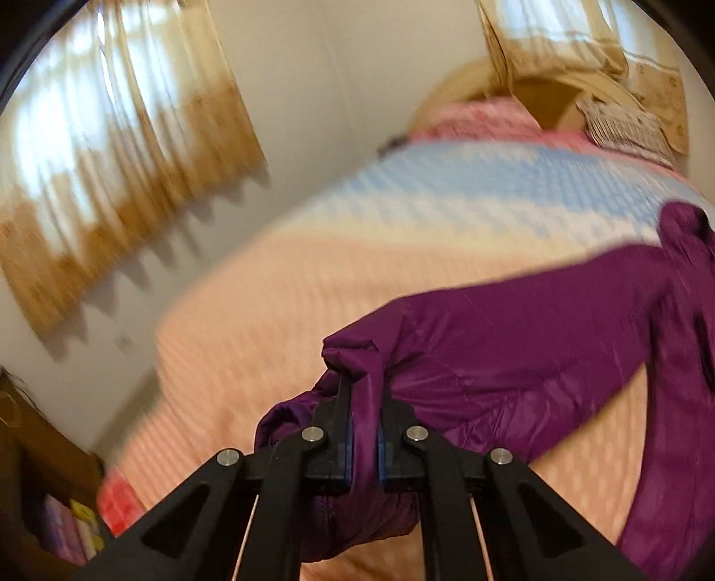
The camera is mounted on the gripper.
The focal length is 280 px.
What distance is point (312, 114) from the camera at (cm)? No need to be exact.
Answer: Around 151 cm
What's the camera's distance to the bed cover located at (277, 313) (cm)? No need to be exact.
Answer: Around 36 cm
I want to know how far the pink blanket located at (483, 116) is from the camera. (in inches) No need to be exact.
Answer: Around 39 in
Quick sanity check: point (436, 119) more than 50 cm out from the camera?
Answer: Yep
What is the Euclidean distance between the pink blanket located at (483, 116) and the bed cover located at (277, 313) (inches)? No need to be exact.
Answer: Around 51 in
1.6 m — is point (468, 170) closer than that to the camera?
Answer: Yep
